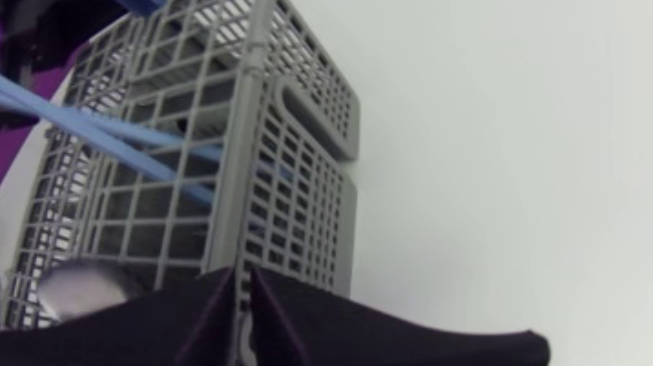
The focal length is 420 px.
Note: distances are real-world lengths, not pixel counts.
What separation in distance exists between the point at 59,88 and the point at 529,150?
1.954 feet

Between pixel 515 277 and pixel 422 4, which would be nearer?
pixel 515 277

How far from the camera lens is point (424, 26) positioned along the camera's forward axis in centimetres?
26.9

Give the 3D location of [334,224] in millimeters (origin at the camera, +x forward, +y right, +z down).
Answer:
(199, 4, 20)

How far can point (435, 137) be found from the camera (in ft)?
0.78

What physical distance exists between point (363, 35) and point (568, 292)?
217mm

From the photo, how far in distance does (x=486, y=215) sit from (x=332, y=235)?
0.08 m

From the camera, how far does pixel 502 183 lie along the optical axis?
0.21 metres

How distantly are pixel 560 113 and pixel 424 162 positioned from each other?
0.286 ft

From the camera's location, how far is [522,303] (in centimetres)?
18.3

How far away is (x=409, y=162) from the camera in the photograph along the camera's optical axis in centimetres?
23.8

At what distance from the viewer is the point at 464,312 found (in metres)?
0.19

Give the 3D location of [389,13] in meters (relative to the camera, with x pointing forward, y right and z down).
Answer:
(0.287, 0.050, -0.123)

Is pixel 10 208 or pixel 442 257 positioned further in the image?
pixel 10 208

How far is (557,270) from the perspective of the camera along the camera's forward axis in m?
0.18

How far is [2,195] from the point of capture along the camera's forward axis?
481 millimetres

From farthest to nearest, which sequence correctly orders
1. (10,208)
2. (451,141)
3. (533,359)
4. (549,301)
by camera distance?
1. (10,208)
2. (451,141)
3. (549,301)
4. (533,359)

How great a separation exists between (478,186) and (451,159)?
0.076 ft

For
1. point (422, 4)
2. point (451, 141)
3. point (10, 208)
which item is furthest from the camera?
point (10, 208)

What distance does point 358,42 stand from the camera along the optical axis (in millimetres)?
289

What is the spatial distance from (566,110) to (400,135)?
10.3cm

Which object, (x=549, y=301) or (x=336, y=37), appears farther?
(x=336, y=37)

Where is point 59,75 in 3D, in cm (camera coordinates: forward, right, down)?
(52.6, -40.5, -16.7)
